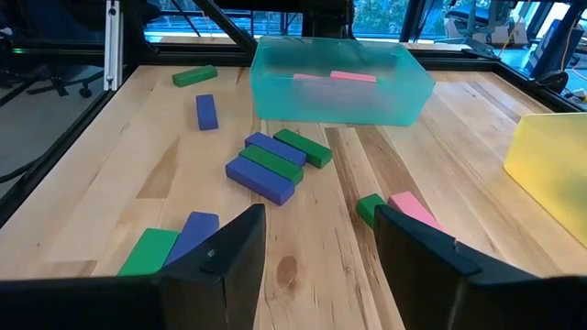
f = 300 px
To open up space between the gripper and the purple block at pixel (266, 182), which way should the gripper move sideways?
right

Is the straight-line distance from the robot's fingertips to the green block at pixel (318, 154) at most 10cm? Return a boolean.
False

